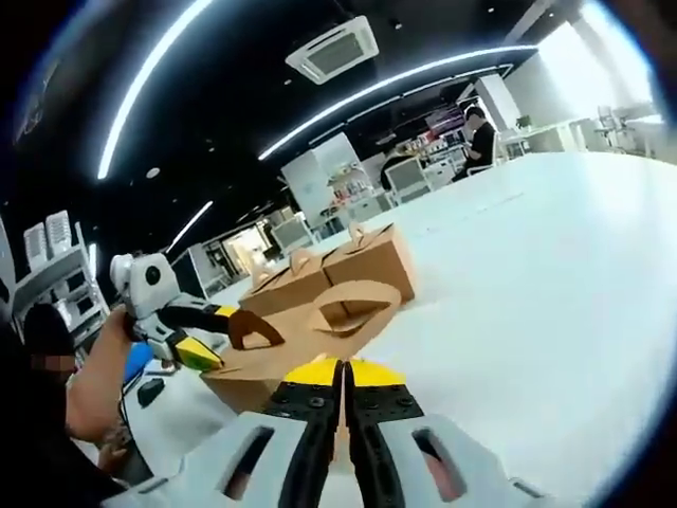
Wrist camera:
Of the table at [529, 295] and the spot at [374, 120], which sits deeper in the scene?
spot at [374, 120]
How far is the spot at [161, 182] from where the picture was taken? Measure in m.
2.48
Which object, the spot at [226, 223] or the spot at [170, 327], has more distance to the camera?
spot at [226, 223]
